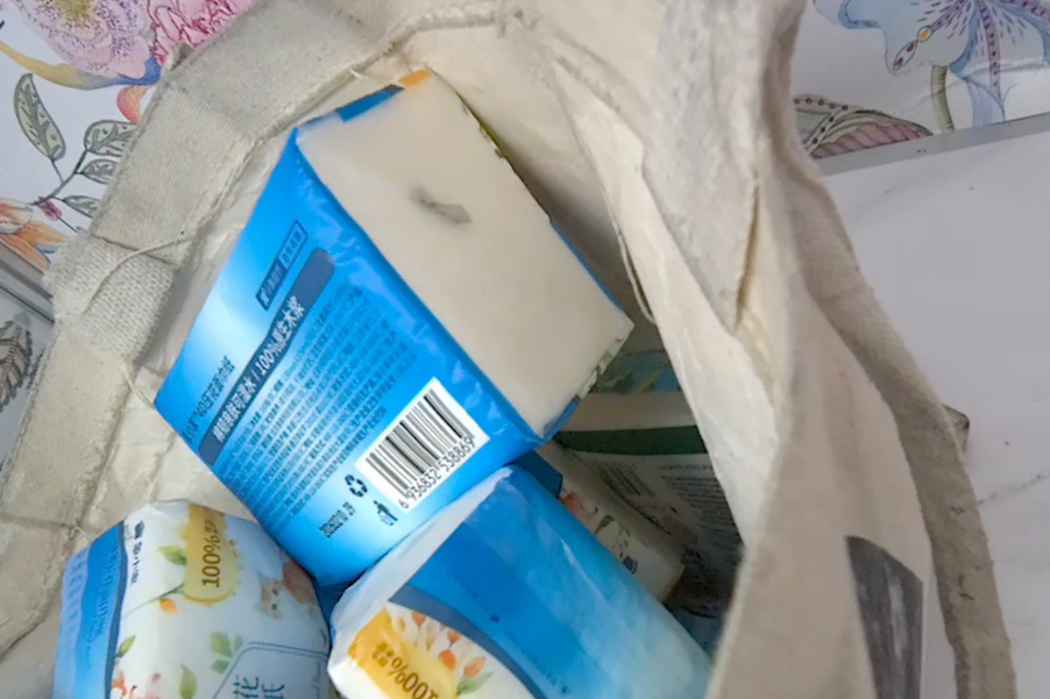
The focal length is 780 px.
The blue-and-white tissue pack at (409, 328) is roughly 8.4 cm across.
